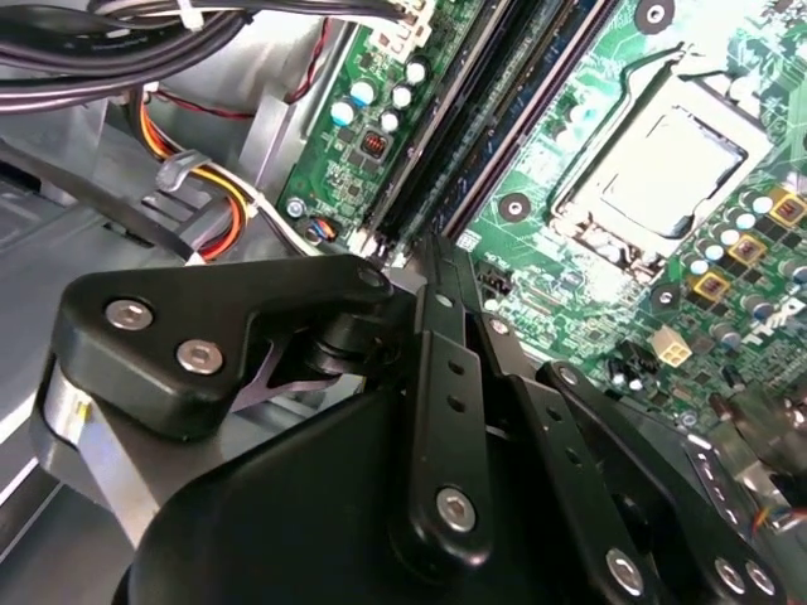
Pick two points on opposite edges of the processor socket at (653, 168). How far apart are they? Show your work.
Physical span ≈ 5.2 cm
Edges: (604, 125), (709, 216)
Apparent span = sqrt((709 - 604)^2 + (216 - 125)^2) = 139 px
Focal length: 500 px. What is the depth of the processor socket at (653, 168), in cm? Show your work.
Depth = focal length * physical span / apparent span = 500 * 5.2 / 139 = 18.7 cm
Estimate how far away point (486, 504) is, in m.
0.065
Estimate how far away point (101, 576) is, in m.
0.165
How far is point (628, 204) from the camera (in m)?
0.183
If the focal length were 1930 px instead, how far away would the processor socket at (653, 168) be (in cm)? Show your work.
Depth = focal length * physical span / apparent span = 1930 * 5.2 / 139 = 72.2 cm
